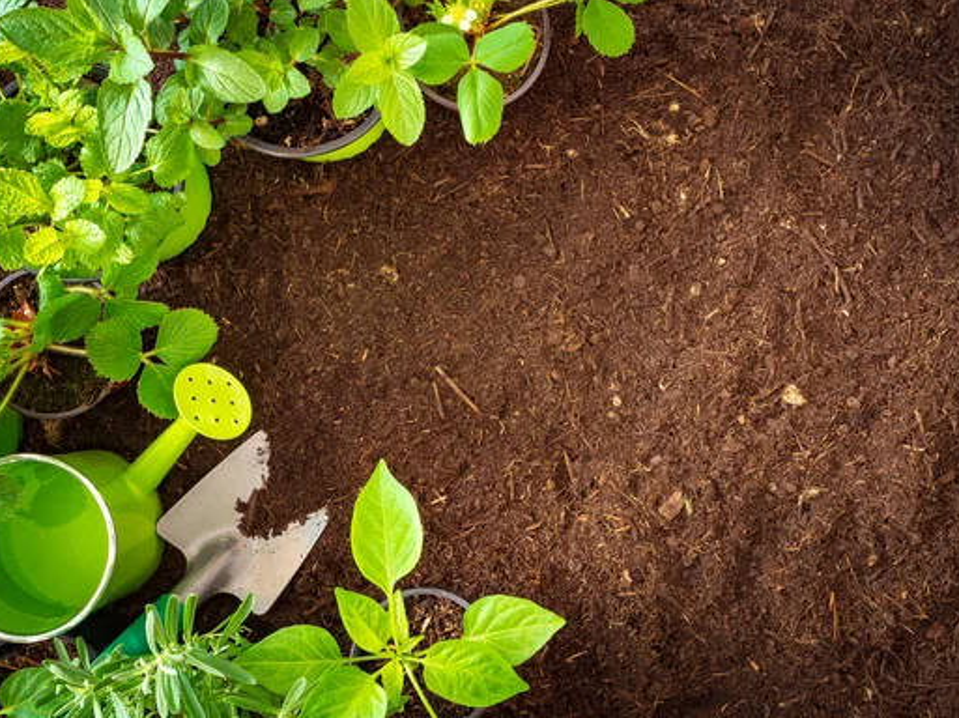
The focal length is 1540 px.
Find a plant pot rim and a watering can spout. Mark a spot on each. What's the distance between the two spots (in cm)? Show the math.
Plant pot rim: pixel (23, 408), depth ≈ 102.1 cm
Watering can spout: pixel (197, 416), depth ≈ 98.9 cm
Difference across the image ≈ 12.2 cm
Depth difference = 102.1 − 98.9 = 3.2 cm
Straight-line distance = √(difference across the image² + depth difference²) = √(12.2² + 3.2²) = 12.6 cm
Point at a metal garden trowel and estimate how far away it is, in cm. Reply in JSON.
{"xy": [227, 541], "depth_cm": 102.4}
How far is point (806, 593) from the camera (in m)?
1.00
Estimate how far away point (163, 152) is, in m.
0.89
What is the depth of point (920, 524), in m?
0.99
